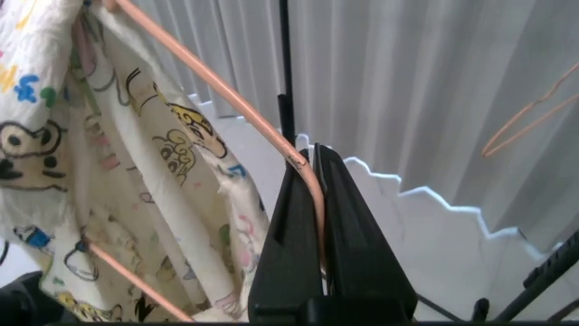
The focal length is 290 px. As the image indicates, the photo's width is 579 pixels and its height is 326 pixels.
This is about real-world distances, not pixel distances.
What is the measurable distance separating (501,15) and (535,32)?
105mm

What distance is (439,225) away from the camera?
1.34 m

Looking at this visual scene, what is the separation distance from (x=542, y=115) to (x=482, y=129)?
0.18 m

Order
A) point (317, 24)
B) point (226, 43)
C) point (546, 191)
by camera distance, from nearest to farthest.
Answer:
point (546, 191)
point (317, 24)
point (226, 43)

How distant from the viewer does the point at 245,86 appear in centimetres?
184.3

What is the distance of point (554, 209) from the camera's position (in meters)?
1.09

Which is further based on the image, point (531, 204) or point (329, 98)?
point (329, 98)

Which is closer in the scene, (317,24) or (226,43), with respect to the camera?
(317,24)

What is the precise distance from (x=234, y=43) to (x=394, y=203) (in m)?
1.25

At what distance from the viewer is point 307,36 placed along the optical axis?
54.84 inches

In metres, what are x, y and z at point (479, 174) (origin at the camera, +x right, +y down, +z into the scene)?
(0.810, 0.047, 1.220)

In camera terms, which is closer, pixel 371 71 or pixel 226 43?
pixel 371 71

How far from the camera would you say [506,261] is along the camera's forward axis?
1.19 m

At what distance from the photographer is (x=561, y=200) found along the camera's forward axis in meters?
1.05

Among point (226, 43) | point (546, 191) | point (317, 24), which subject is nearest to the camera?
point (546, 191)

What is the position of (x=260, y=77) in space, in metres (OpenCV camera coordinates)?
(-0.163, -0.508, 1.722)

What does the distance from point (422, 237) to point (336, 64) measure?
887 millimetres

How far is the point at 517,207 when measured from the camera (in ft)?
3.86

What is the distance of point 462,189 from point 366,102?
58.8 centimetres

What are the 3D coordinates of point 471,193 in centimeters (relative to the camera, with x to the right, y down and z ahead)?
(82.8, 13.5, 129.7)

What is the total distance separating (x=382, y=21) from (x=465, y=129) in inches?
21.17

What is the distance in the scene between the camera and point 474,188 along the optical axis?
50.23 inches

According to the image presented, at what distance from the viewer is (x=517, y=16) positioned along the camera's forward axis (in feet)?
2.82
